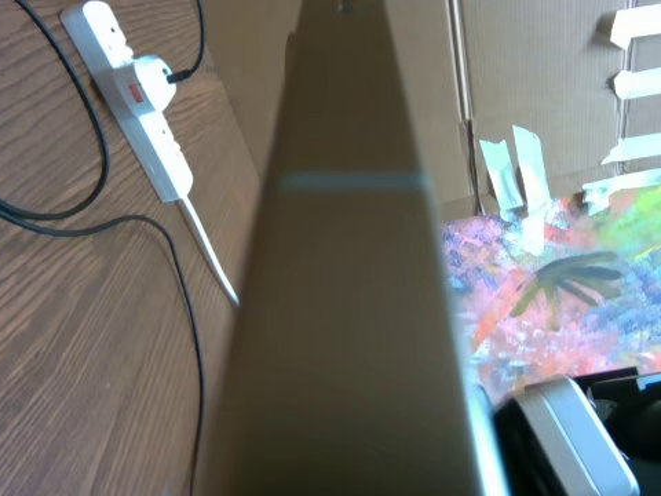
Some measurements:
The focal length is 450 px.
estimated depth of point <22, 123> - 345 millimetres
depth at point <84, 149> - 408 millimetres
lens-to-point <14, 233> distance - 315 millimetres
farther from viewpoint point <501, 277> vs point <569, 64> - point <501, 277>
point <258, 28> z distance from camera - 804 millimetres
